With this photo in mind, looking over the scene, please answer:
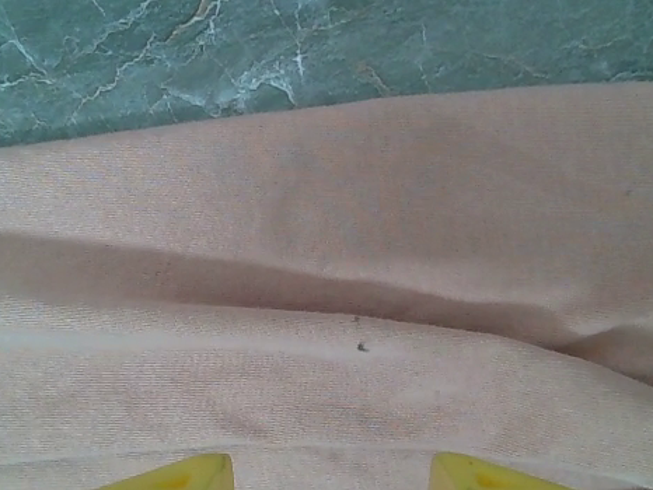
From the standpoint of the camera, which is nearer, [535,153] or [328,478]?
[535,153]

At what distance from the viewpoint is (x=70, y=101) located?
0.15 m

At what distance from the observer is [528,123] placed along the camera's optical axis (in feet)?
0.42

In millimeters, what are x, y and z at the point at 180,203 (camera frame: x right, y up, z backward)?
(-38, 11, -145)

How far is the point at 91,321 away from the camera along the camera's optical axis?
0.15 metres

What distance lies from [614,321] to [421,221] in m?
0.05

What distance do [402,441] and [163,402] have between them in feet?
0.23

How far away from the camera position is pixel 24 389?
16.1cm

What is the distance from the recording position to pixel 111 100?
0.14 metres

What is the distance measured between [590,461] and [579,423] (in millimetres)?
11

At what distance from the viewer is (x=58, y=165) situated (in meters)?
0.15

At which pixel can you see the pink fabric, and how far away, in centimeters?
(338, 291), 14.2 centimeters

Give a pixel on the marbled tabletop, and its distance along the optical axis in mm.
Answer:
(296, 11), 133 mm

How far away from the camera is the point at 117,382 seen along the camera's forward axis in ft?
0.51

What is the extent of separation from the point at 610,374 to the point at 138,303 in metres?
0.12

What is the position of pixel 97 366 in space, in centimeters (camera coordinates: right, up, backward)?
(-6.6, -3.5, -15.6)

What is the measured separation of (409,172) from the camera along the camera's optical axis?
13.4cm

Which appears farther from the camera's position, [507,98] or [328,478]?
[328,478]
